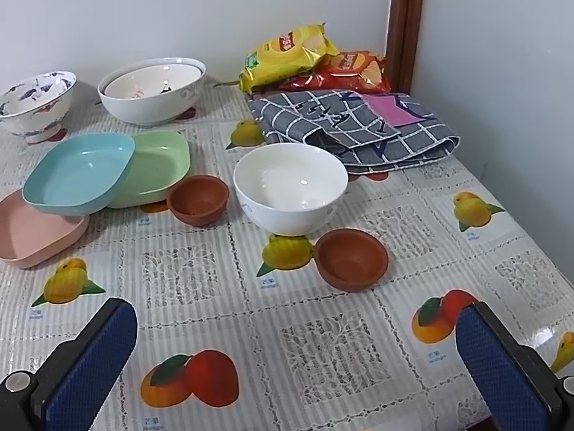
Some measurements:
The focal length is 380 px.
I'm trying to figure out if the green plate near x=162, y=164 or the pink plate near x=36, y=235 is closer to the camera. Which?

The pink plate

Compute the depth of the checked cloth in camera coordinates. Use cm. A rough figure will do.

55 cm

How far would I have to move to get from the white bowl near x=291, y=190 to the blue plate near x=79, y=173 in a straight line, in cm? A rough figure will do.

27 cm

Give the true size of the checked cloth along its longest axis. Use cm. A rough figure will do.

28 cm

